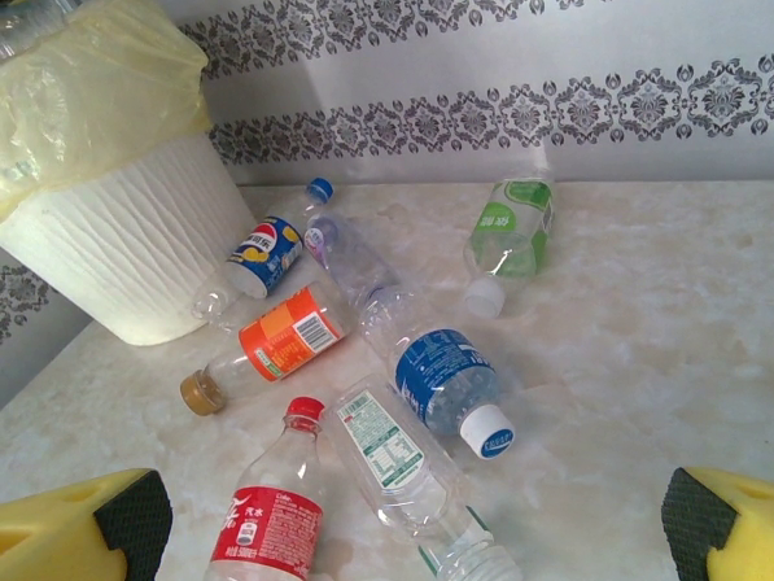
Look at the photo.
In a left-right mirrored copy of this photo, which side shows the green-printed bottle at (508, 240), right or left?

Left.

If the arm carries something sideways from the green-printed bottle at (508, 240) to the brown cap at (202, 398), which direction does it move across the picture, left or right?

Left.

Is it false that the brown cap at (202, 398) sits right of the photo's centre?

Yes.

